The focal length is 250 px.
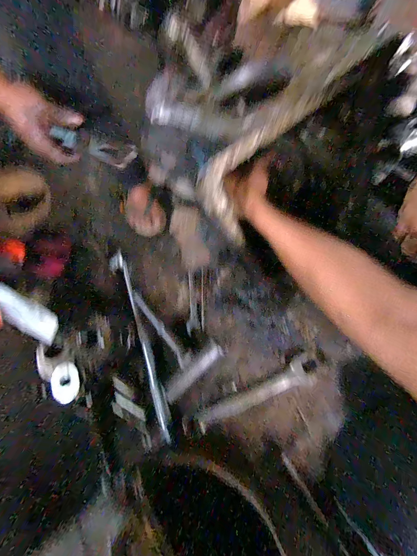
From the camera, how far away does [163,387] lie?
1.831 ft

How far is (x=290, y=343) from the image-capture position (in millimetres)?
576

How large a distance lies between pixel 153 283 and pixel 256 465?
1.438 ft

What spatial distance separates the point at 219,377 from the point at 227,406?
0.057 metres

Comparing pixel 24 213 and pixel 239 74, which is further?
pixel 24 213

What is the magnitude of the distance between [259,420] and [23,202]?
80.9cm

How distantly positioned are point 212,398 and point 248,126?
51.3 cm

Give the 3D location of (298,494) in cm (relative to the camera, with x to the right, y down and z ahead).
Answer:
(15.7, 37.2, 45.7)

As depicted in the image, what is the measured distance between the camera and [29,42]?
1.057ft

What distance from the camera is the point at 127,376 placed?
56.2cm

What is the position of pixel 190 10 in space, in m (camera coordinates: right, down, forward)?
(-0.026, -0.393, 0.332)

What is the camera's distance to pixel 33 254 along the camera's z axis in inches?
25.33

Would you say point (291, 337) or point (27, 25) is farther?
point (291, 337)

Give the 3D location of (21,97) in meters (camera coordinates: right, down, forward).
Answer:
(-0.271, -0.263, 0.340)

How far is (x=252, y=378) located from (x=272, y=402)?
2.33 inches

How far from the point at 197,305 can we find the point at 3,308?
0.388 m

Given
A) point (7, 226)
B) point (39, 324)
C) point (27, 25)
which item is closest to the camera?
point (27, 25)

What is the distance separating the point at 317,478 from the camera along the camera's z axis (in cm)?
46.6

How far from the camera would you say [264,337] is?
0.589m

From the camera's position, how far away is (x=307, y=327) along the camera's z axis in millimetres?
581

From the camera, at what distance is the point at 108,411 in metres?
0.557

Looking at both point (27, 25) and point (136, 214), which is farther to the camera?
point (136, 214)

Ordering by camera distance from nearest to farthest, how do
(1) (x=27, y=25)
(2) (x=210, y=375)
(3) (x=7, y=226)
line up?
(1) (x=27, y=25) → (2) (x=210, y=375) → (3) (x=7, y=226)
